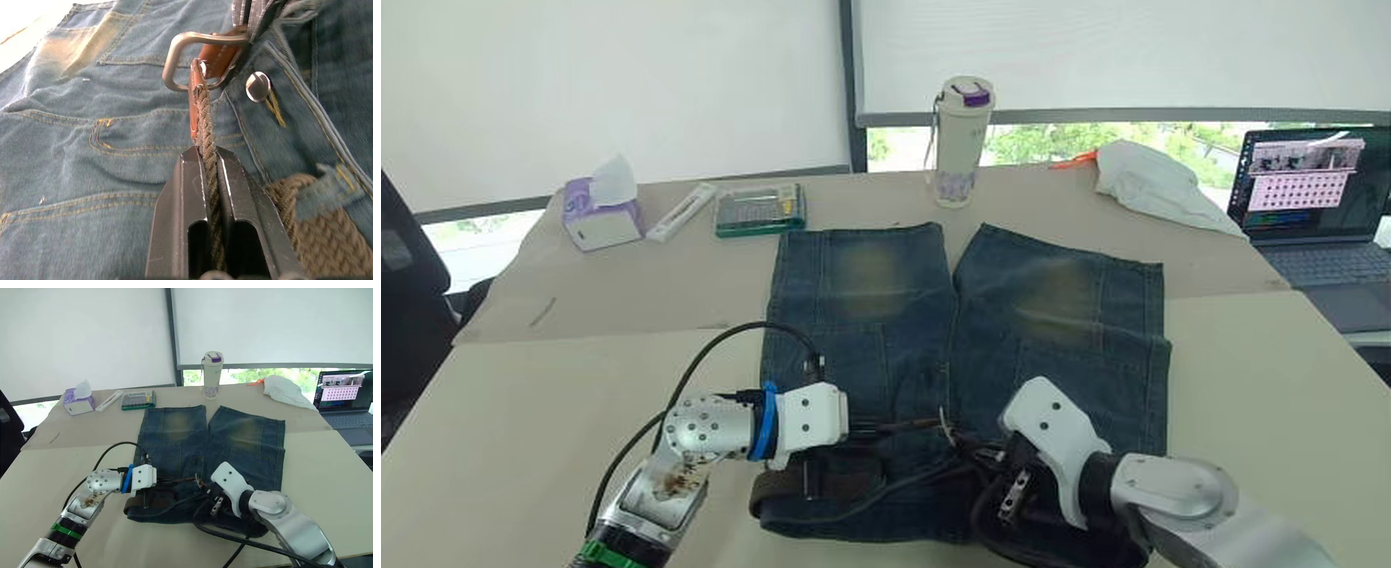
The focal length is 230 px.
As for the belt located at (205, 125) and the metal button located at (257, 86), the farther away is the metal button.
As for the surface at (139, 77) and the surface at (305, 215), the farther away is the surface at (139, 77).
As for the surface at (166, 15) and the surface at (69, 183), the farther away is the surface at (166, 15).
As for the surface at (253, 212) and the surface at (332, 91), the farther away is the surface at (332, 91).
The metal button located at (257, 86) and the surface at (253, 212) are 9 cm apart.
